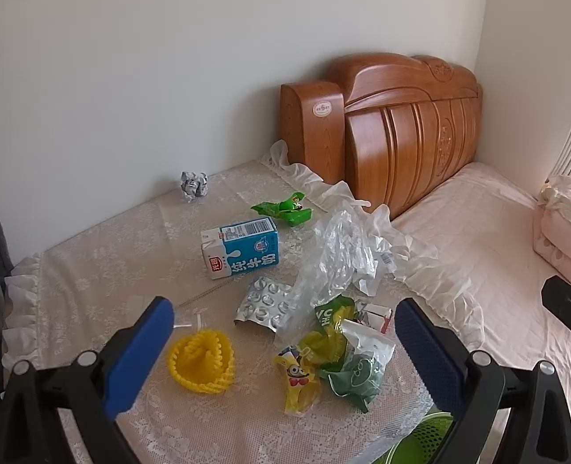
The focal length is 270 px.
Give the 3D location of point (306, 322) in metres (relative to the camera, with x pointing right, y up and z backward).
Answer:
(0.027, -0.117, -0.341)

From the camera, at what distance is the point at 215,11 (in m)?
0.388

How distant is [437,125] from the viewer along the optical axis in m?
0.896

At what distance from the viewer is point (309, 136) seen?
22.94 inches

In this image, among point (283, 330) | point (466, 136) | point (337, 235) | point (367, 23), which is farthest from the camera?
point (466, 136)

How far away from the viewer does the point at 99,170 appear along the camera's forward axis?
1.454 ft

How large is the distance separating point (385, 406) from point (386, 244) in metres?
0.247

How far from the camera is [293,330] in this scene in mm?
329

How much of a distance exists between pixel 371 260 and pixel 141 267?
1.169 ft

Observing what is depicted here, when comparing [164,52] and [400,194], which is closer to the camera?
[164,52]

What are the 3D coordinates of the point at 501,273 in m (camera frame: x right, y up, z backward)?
(0.832, -0.163, -0.794)

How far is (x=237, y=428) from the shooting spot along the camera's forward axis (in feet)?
0.805

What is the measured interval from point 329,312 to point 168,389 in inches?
9.01

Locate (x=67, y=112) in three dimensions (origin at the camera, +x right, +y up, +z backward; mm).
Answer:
(-396, 215, -338)

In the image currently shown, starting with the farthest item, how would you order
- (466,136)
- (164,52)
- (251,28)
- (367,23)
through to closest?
(466,136)
(367,23)
(251,28)
(164,52)

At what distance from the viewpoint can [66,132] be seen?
0.356 metres

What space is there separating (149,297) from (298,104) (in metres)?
0.467

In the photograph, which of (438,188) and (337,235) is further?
(438,188)

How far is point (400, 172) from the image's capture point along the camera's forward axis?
815mm

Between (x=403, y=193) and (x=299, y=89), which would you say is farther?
(x=403, y=193)

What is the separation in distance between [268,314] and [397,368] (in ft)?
0.604

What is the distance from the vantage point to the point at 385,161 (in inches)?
29.20

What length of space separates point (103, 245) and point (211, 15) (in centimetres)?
49.5
